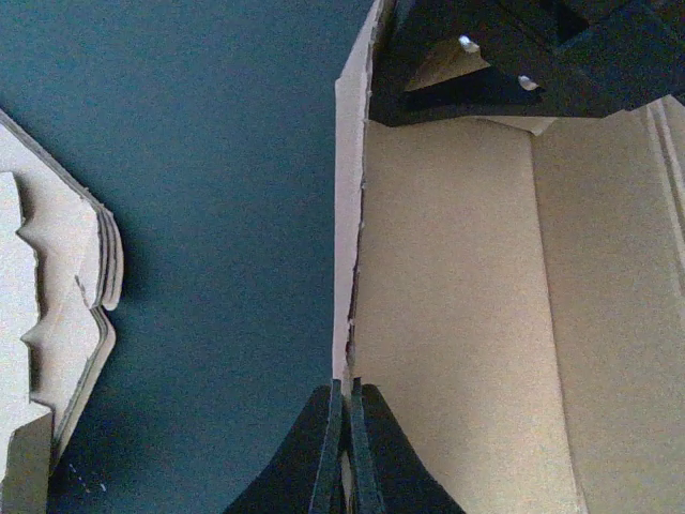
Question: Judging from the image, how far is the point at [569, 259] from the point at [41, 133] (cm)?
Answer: Around 41.4cm.

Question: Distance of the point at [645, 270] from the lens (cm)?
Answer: It's roughly 15.5cm from the lens.

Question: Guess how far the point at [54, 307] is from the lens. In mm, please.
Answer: Depth: 336mm.

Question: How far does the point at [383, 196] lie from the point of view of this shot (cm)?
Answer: It's 17.9cm away.

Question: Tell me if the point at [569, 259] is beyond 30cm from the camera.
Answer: no

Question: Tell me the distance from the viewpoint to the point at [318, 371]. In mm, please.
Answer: Depth: 241mm.

